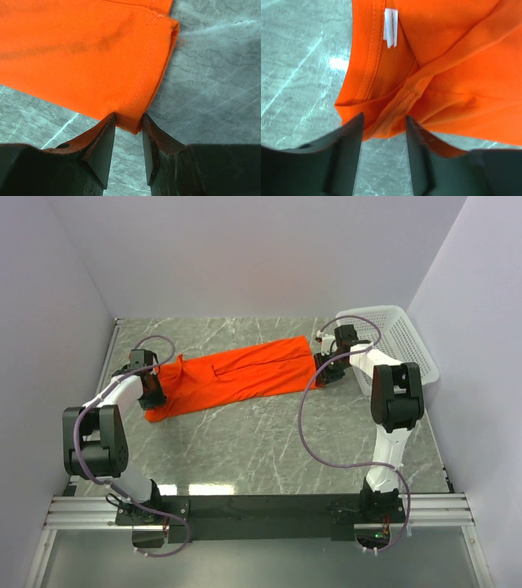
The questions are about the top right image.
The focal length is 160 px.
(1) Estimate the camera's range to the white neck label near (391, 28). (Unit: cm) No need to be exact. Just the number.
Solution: 14
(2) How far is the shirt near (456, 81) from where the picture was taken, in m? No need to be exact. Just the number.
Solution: 0.14
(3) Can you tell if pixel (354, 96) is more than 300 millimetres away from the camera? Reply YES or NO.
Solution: NO
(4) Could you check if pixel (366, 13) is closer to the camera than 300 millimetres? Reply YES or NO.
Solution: YES
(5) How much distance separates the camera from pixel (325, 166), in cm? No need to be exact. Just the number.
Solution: 7
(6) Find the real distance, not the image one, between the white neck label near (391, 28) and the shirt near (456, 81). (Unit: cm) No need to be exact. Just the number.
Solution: 8
